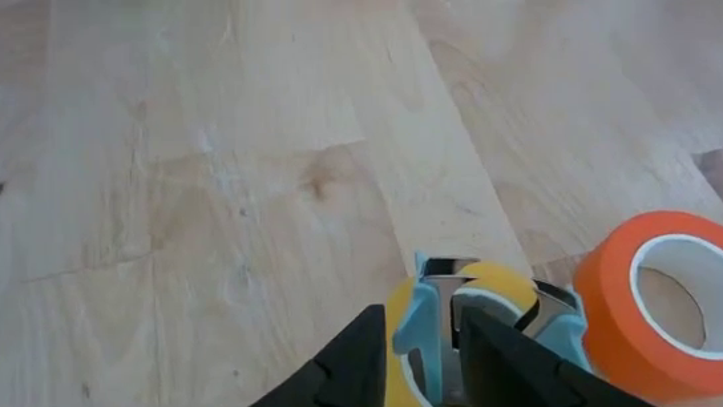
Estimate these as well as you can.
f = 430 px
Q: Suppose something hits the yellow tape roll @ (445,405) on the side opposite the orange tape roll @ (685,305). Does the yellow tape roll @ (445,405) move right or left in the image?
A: right
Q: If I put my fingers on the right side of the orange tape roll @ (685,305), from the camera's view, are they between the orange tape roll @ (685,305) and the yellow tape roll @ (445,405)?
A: no
